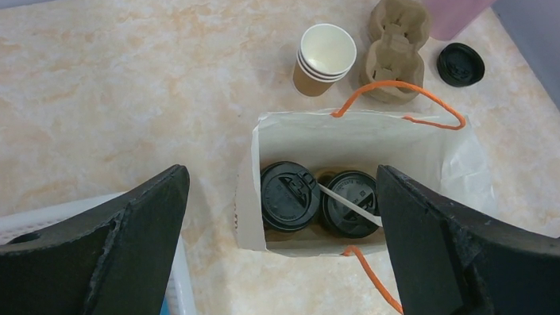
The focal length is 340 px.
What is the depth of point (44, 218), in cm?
38.8
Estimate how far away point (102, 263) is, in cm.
7.8
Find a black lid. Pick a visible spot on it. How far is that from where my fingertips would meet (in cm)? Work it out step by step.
Where the fingertips would meet: pixel (281, 174), depth: about 14.9 cm
Black lid: pixel (461, 67), depth: about 69.1 cm
Forward = object depth - fingertip depth = 69.1 - 14.9 = 54.2 cm
Right of the fingertips: about 36.6 cm
Down from the fingertips: about -14.4 cm
Distance = sqrt(forward^2 + right^2 + down^2) = sqrt(54.2^2 + 36.6^2 + (-14.4)^2) = 67.0 cm
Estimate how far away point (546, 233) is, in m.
0.614
